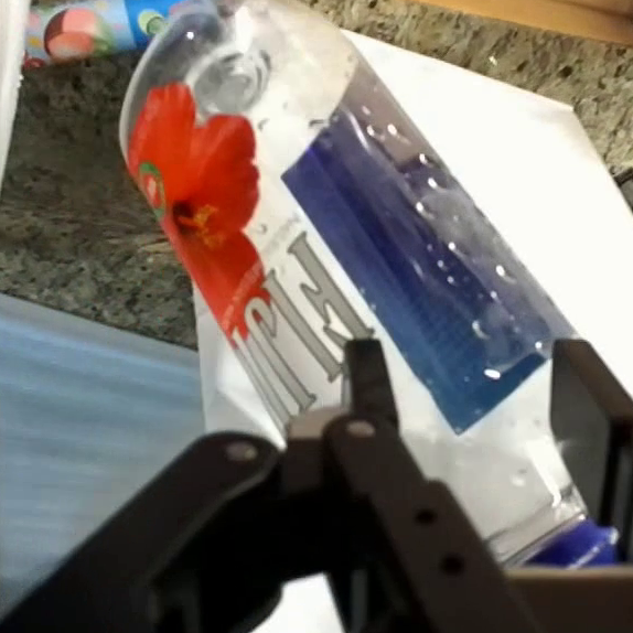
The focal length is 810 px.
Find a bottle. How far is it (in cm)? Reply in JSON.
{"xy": [340, 246], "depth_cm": 17.9}
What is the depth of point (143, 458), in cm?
61.4
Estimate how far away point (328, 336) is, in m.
0.18
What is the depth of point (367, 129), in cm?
18.7
